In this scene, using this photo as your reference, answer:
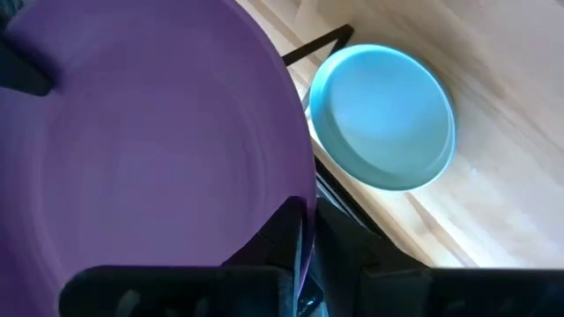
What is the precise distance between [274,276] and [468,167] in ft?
1.079

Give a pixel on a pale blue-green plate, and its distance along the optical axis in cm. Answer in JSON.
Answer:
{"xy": [382, 114], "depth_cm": 34.3}

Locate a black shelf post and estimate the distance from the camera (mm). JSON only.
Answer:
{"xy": [318, 44], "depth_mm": 279}

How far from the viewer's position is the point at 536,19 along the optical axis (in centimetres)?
20.9

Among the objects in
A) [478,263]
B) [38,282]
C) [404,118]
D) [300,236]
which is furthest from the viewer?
[478,263]

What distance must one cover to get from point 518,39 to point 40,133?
0.337 meters

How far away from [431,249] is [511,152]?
18.5 cm

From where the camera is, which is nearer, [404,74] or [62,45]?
[62,45]

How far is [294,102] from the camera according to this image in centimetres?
10.1

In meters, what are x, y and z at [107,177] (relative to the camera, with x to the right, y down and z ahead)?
(-0.100, 0.009, 0.160)

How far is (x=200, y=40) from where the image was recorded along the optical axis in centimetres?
12.2

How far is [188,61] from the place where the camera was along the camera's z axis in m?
0.130

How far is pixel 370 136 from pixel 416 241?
0.170m

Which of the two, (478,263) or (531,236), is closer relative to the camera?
(531,236)

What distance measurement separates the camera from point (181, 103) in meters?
0.140

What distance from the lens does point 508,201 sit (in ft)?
0.939

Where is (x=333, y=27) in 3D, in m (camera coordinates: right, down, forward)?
(0.058, -0.156, 0.334)

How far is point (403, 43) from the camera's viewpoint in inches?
11.22

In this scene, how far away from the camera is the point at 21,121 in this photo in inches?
6.20
